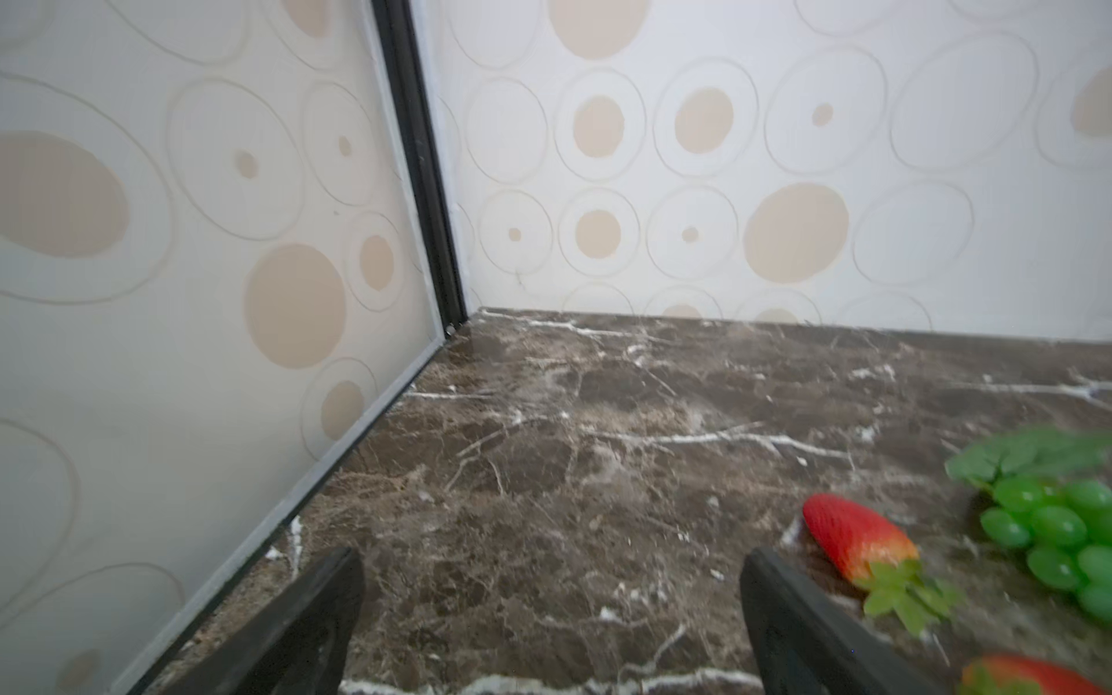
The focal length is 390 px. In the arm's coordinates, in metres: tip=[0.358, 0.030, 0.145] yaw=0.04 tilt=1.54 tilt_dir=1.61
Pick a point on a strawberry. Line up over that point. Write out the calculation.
Strawberry: at (860, 542)
Spot straight below the gripper: below the picture
Error right in the picture ≈ 0.165 m
Error up in the picture ≈ 0.078 m
Picture right, in the arm's axes = (cos(yaw), sin(yaw)) = (cos(0.04), sin(0.04)) = (0.999, 0.040)
Picture up, in the arm's axes = (-sin(yaw), cos(yaw)) = (-0.040, 0.999)
Move = error right × picture right + error up × picture up = 0.165 × (0.999, 0.040) + 0.078 × (-0.040, 0.999) = (0.162, 0.085) m
Goal = tip + move = (0.358, 0.030) + (0.162, 0.085) = (0.520, 0.115) m
Length of the move = √(0.162² + 0.085²) = 0.183 m
Already lined up (within 0.02 m)? 0.183 ≥ 0.02, so no
